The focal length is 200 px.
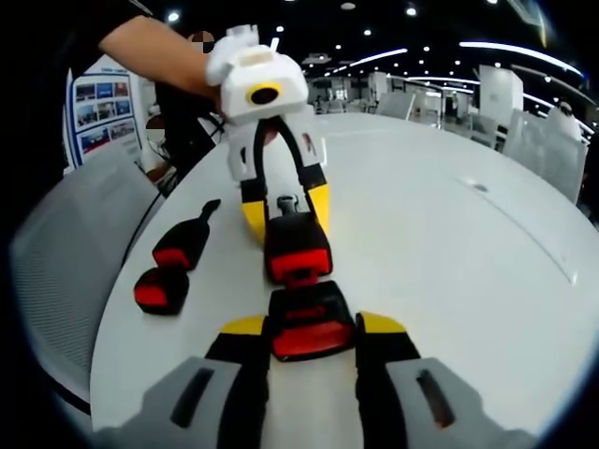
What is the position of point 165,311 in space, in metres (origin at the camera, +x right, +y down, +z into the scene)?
(-0.120, 0.070, 0.124)

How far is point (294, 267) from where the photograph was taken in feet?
0.480

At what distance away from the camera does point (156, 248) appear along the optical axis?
0.535 feet

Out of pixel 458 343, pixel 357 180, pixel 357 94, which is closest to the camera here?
pixel 458 343

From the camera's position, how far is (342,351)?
0.313ft

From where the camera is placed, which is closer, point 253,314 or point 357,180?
point 253,314

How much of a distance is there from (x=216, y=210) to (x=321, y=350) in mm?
253

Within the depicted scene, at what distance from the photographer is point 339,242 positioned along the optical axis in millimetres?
191

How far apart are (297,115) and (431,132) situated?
2.910 feet

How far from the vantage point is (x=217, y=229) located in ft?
0.774

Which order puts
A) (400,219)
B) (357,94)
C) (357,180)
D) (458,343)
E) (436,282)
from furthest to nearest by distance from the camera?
(357,94) > (357,180) > (400,219) > (436,282) > (458,343)

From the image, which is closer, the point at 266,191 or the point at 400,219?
the point at 266,191

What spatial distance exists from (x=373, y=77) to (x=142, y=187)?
692.3cm

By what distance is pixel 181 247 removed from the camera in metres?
0.165

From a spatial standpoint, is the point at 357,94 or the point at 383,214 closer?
the point at 383,214

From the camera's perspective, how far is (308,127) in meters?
0.165

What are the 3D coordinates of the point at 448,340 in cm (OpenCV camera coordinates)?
(9.8, 7.7, 9.3)

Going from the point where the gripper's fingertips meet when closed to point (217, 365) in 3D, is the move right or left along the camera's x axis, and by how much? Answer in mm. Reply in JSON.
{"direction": "left", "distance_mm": 37}

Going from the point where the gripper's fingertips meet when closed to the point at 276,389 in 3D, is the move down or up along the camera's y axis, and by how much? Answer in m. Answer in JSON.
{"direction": "down", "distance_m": 0.035}

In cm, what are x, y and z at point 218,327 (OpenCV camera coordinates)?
(-6.8, 7.6, 12.7)

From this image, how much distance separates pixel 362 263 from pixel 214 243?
16.4 cm

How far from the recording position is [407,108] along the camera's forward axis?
1.065 meters

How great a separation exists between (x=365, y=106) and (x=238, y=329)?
5.887 m

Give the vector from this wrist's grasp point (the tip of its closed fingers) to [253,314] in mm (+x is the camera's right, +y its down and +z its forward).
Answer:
(-45, 3, 10)

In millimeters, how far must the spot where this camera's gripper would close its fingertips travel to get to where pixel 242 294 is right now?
64

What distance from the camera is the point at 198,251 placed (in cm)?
19.1
